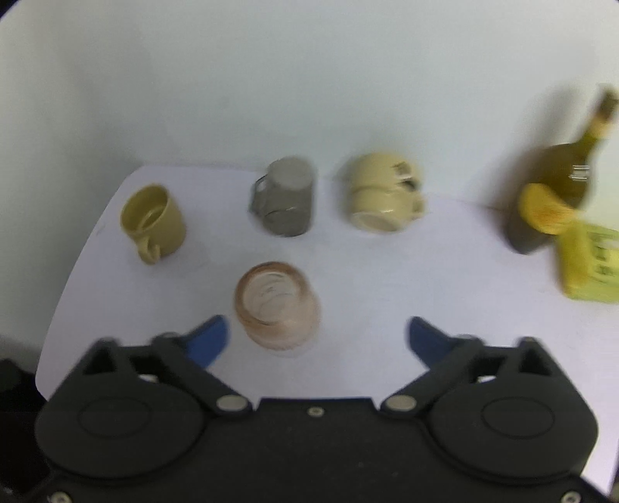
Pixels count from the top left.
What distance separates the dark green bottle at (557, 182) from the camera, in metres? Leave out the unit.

0.24

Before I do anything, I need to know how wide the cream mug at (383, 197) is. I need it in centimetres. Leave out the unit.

9

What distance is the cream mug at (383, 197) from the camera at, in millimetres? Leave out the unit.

316

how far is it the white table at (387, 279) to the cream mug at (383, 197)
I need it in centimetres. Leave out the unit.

10

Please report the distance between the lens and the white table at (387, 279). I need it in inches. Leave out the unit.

13

